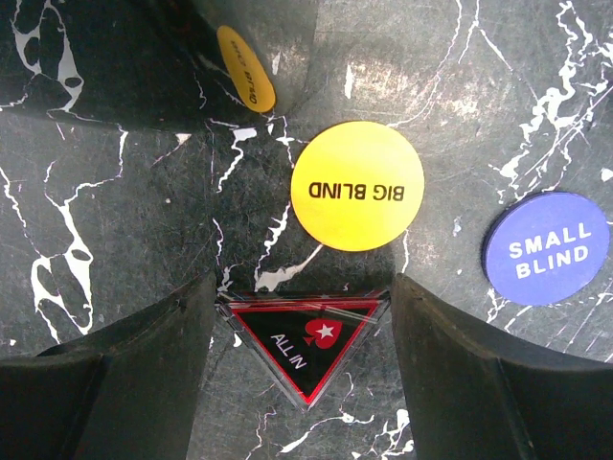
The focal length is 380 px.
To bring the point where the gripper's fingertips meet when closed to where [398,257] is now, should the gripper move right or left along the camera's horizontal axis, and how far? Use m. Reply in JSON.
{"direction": "right", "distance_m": 0.038}

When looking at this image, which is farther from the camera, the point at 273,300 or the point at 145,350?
the point at 273,300

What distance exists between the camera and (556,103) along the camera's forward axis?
129 mm

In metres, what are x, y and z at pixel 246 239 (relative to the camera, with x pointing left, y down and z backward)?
(0.023, 0.002, -0.146)

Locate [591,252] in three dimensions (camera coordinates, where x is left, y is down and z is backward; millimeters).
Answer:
(-112, 7, -146)

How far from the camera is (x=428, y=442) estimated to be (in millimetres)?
104

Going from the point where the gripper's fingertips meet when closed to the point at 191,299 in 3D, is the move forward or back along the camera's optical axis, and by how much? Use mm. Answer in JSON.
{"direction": "back", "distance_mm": 34}

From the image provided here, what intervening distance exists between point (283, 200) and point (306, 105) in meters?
0.035

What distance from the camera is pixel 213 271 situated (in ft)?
0.491

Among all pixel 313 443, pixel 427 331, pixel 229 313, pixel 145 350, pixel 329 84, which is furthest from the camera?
pixel 313 443

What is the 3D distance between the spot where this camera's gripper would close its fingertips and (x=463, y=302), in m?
0.068

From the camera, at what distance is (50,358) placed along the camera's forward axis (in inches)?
2.52

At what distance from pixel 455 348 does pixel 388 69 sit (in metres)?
0.090

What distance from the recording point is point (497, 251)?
0.145 metres

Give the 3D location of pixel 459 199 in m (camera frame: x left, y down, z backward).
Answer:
(-0.057, -0.013, -0.141)

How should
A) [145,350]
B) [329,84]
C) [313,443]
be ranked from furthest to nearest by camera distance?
[313,443]
[329,84]
[145,350]

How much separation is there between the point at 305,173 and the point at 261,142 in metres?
0.019

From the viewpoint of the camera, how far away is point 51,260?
14.8 centimetres

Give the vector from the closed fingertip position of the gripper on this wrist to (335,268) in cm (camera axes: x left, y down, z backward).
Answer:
(-1.3, -0.6, -0.2)

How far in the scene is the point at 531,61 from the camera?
0.124 m

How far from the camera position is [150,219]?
14.3cm

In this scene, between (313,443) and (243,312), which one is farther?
(313,443)

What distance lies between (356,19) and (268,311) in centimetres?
10.5

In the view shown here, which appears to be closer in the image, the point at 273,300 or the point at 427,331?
the point at 427,331

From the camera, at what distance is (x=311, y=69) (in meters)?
0.124

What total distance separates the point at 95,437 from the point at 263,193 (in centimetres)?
9.2

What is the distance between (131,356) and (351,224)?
0.087 metres
